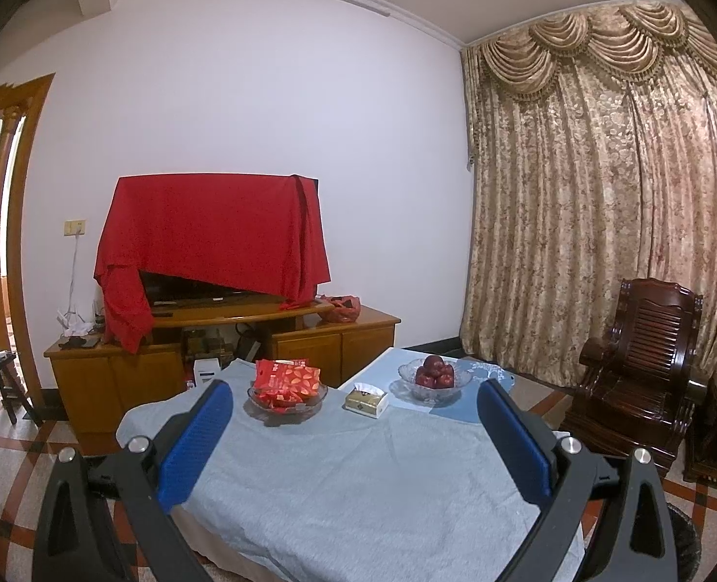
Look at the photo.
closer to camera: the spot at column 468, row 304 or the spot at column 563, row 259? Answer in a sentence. From the camera's viewpoint, the closer of the spot at column 468, row 304 and the spot at column 563, row 259 is the spot at column 563, row 259.
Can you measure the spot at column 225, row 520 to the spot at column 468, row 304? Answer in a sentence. From the spot at column 225, row 520 to the spot at column 468, row 304 it is 2.85 m.
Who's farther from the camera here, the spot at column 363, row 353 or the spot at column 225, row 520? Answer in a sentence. Measured from the camera, the farther of the spot at column 363, row 353 and the spot at column 225, row 520 is the spot at column 363, row 353.
